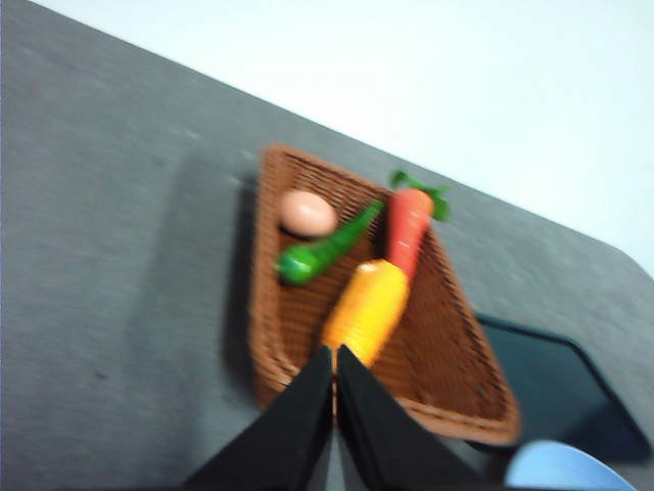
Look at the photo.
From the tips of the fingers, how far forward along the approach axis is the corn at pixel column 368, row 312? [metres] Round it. 0.19 metres
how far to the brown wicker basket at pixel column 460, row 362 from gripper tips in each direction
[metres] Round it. 0.10 metres right / 0.14 metres down / 0.21 metres forward
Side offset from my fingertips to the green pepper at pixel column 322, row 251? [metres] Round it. 0.01 metres left
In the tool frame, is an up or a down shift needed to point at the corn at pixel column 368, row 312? down
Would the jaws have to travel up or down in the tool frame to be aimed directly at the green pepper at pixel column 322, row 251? down
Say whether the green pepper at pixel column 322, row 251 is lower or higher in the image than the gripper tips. higher
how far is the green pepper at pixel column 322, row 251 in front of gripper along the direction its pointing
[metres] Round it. 0.27 metres
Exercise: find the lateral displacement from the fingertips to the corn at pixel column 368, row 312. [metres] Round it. 0.02 metres right
